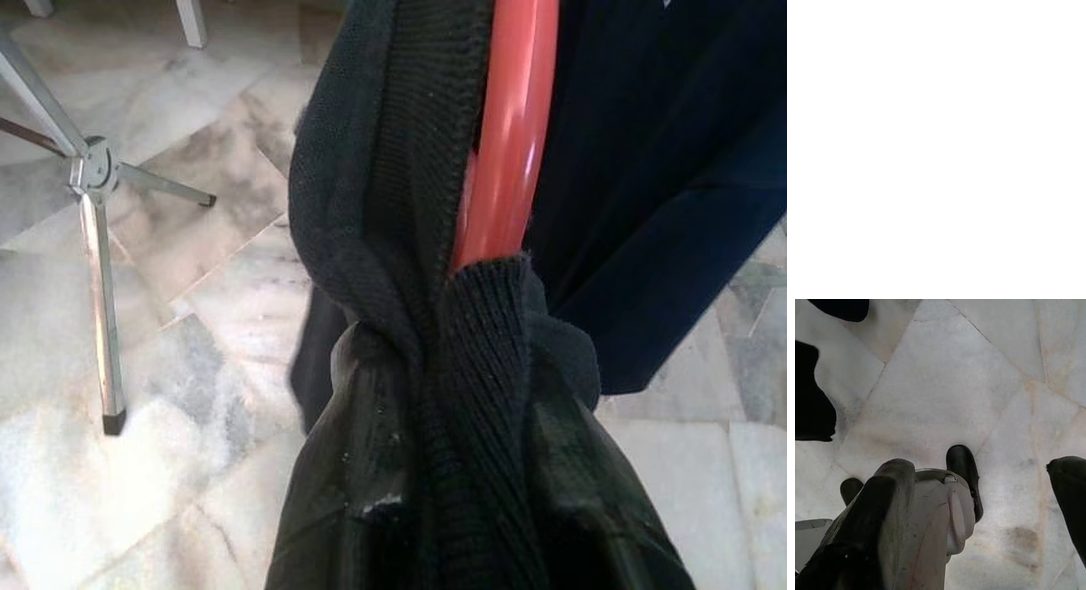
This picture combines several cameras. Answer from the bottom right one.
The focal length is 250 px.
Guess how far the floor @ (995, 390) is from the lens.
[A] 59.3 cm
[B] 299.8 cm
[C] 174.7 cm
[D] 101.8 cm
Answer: [A]
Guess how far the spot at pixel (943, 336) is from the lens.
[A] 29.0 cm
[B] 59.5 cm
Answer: [B]
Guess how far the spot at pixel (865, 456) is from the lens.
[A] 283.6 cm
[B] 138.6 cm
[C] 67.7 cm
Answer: [C]
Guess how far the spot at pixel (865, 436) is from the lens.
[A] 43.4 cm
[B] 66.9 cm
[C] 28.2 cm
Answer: [B]
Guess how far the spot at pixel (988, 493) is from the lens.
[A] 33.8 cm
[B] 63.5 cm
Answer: [B]
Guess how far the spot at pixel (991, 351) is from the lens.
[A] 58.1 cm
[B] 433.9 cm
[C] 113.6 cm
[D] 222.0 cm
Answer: [A]
